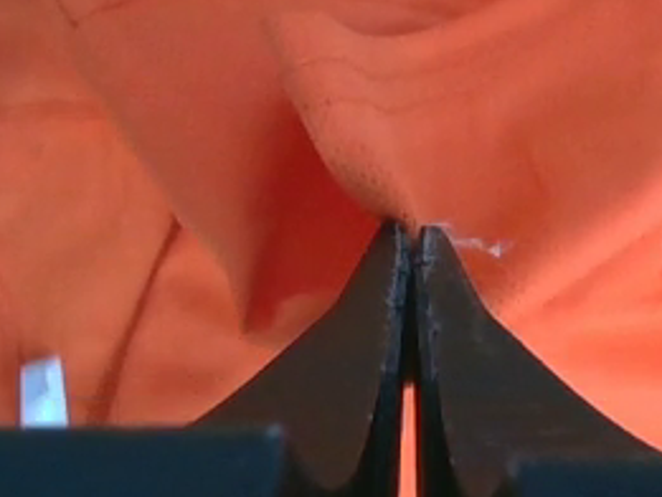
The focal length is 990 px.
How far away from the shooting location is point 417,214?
16.3cm

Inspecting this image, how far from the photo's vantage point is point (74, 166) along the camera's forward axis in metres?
0.251

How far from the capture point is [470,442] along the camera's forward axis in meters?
0.078

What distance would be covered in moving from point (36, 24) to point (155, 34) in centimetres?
4.4

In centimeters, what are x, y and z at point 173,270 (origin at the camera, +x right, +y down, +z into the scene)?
(-4.1, 0.5, 26.9)

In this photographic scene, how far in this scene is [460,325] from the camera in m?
0.107

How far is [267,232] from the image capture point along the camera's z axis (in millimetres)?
185

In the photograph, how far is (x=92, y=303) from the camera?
10.50 inches

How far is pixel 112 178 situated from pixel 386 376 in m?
0.175

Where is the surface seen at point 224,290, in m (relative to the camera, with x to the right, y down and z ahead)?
(-0.028, 0.011, 0.275)

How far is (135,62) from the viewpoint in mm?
203

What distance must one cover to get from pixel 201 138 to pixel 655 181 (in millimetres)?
90

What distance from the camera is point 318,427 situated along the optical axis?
8.2 cm

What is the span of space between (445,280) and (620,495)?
91 mm

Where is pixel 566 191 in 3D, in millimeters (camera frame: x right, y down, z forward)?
(46, -11, 189)

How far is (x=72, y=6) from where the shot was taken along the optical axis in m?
0.208
